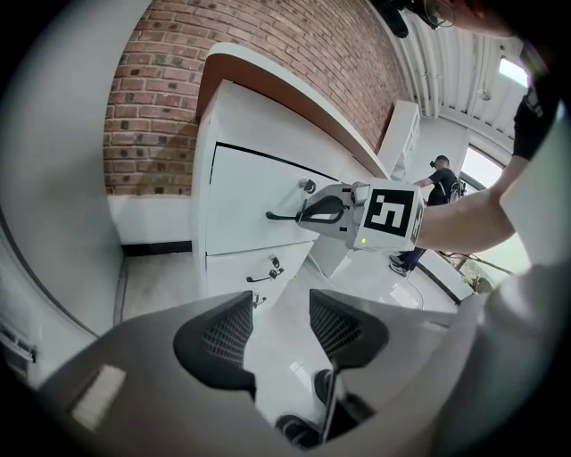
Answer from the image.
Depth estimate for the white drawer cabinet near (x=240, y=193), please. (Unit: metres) 0.209 m.
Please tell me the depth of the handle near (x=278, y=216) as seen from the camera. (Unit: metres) 0.275 m, roughly.
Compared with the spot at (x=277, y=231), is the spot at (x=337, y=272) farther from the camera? yes
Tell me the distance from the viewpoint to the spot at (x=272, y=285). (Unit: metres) Close to 0.444 m.
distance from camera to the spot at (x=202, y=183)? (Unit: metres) Its depth is about 0.166 m.
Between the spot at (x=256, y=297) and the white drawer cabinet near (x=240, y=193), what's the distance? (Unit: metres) 0.373 m
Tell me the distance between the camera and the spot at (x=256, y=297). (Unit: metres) 0.428 m, roughly.
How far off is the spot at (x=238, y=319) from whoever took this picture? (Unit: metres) Somewhere near 0.076 m.
